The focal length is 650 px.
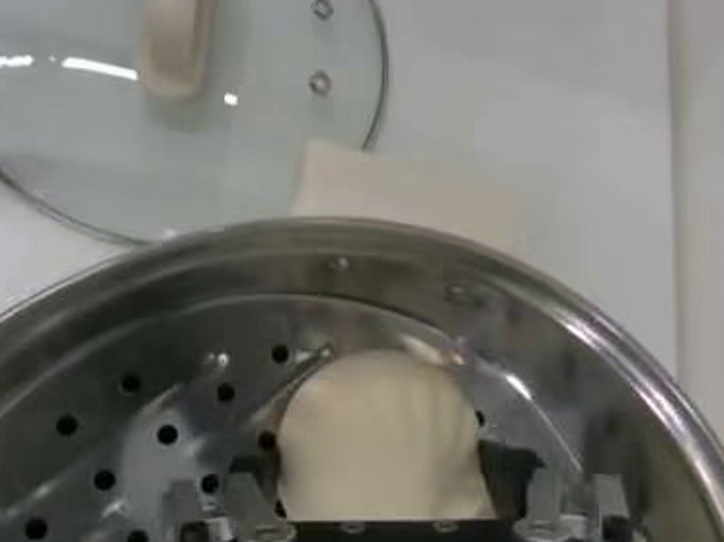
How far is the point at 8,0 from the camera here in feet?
1.29

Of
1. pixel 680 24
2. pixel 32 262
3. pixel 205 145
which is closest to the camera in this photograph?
pixel 32 262

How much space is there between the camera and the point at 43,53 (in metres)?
0.39

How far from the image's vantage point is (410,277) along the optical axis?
0.25 m

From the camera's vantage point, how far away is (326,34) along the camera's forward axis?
456 millimetres

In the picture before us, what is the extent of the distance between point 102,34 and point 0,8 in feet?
0.19

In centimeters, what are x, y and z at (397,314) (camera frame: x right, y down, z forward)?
(1.4, 1.8, 25.8)

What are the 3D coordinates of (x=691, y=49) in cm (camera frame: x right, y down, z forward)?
(27.7, -18.5, 55.4)

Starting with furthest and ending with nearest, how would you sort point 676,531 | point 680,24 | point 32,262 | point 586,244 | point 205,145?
point 680,24 > point 586,244 > point 205,145 > point 32,262 > point 676,531

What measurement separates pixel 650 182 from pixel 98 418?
17.58 inches

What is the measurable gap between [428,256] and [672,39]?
442 millimetres

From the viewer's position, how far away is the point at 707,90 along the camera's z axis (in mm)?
529

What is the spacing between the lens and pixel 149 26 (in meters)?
0.37

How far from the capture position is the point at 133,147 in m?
0.39

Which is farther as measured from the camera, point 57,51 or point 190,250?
point 57,51

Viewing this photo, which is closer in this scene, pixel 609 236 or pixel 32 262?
pixel 32 262

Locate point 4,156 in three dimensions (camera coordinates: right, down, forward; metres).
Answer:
(-0.205, -0.065, 0.368)

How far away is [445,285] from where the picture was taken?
0.25 metres

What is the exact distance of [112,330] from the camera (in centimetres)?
23.7

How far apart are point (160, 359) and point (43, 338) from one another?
0.138 ft

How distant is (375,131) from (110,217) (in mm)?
183

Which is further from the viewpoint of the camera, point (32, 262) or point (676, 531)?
point (32, 262)

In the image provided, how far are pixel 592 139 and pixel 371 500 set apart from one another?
0.38 metres
